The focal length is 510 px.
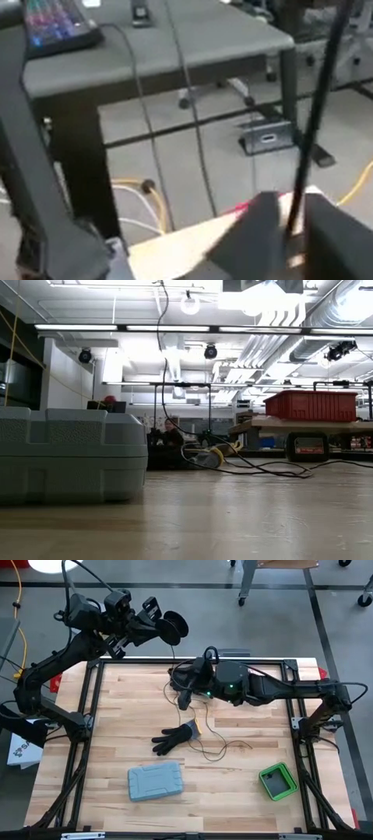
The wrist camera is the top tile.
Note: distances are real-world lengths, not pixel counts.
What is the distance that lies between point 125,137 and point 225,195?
0.803 m

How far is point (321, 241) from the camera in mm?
82

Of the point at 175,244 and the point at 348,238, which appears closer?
the point at 348,238

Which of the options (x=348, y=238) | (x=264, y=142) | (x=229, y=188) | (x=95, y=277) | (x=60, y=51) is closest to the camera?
(x=348, y=238)

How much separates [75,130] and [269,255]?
0.770 meters

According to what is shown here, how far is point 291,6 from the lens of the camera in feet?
7.571

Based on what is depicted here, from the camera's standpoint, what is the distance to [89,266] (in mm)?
544

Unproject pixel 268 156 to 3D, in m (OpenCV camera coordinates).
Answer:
(0.397, 0.075, 2.443)

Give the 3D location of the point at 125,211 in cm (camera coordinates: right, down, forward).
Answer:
(-24.8, 29.8, 220.7)

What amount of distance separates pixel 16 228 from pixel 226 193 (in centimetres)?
86.8

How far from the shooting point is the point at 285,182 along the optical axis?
2.220 meters

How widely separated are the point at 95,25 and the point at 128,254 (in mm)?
407

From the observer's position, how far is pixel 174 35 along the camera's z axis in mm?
918

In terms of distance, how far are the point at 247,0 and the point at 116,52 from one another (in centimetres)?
215.2

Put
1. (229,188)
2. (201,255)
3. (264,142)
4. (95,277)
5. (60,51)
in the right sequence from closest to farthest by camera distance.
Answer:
1. (95,277)
2. (201,255)
3. (60,51)
4. (229,188)
5. (264,142)

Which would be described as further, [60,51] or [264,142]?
[264,142]

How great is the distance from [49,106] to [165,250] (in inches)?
10.78

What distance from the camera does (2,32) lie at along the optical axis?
1.459ft

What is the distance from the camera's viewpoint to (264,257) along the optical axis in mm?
74

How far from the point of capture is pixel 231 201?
2155mm

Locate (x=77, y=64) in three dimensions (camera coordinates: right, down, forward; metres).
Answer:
(-0.169, -0.121, 0.836)

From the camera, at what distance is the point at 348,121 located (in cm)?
265.3

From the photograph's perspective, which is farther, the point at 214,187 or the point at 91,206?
the point at 214,187
